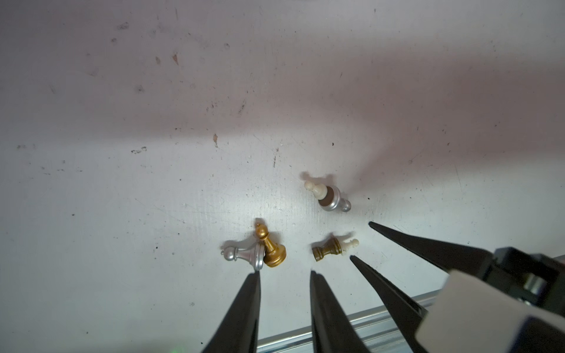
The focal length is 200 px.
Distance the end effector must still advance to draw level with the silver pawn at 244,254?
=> 79mm
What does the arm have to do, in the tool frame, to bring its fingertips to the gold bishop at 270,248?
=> 13mm to the left; 63mm down; 82mm forward
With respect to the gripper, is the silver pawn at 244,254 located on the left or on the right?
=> left
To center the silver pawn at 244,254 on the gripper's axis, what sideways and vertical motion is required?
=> 39mm to the left; 68mm down
